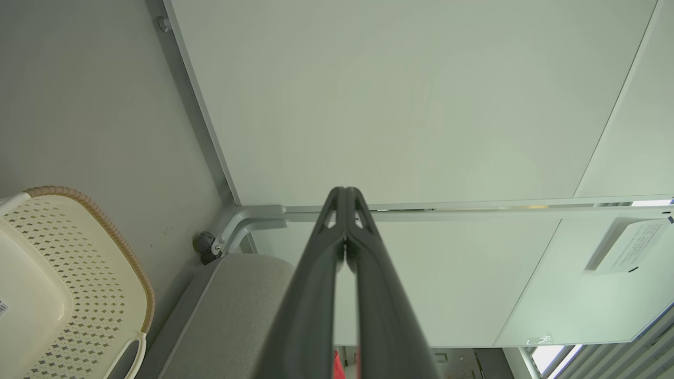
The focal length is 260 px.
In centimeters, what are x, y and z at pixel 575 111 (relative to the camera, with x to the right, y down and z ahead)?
(64.4, -18.8, 67.0)

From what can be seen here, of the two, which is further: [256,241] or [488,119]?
[256,241]

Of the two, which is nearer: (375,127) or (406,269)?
(375,127)

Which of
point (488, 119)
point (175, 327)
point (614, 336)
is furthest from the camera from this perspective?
point (614, 336)

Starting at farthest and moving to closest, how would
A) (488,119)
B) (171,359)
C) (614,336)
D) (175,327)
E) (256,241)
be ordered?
(614,336), (256,241), (488,119), (175,327), (171,359)

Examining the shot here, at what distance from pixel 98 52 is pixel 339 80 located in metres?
0.521

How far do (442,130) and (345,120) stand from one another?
0.909ft

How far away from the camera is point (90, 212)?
34.1 cm

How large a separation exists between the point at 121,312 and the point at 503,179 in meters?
1.003

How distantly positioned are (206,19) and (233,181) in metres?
0.475

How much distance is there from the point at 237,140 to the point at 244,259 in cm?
35.7

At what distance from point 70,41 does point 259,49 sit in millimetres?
364

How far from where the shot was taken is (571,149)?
0.735 meters

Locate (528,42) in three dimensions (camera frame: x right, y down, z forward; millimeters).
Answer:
(454, -329, 590)

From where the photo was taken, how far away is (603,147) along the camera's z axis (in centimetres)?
71.9

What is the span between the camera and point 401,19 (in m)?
0.588

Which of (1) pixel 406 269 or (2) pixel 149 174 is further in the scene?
(1) pixel 406 269

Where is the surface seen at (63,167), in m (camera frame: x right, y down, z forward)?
(-0.480, -0.024, 0.429)

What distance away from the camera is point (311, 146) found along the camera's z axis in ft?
2.583

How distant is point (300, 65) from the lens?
657mm

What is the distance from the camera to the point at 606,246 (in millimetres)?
941

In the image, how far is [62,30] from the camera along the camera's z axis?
0.423 m

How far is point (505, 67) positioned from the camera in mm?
625
